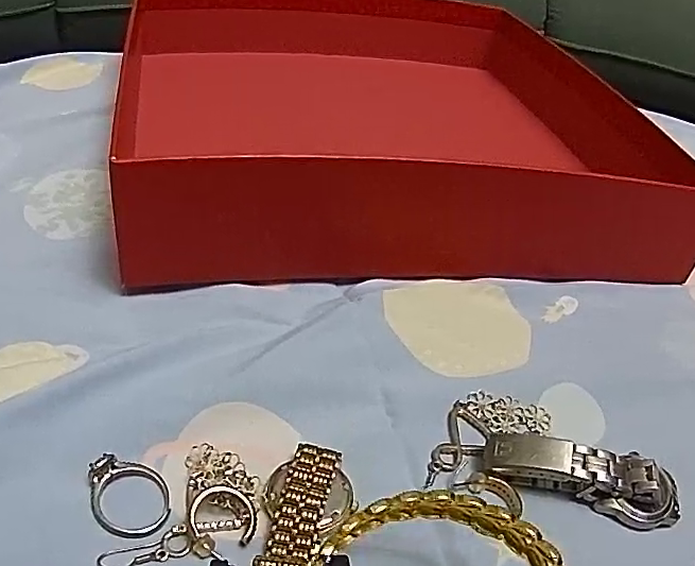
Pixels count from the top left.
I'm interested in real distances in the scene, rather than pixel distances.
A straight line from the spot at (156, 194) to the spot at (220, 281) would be 0.042 m long.
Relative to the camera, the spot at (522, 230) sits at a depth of 0.234 m.
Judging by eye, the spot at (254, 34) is 0.396 m from the camera.
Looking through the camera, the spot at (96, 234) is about 0.239 m away.
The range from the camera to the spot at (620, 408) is 0.206 m.
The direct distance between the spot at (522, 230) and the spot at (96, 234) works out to 0.158 m.
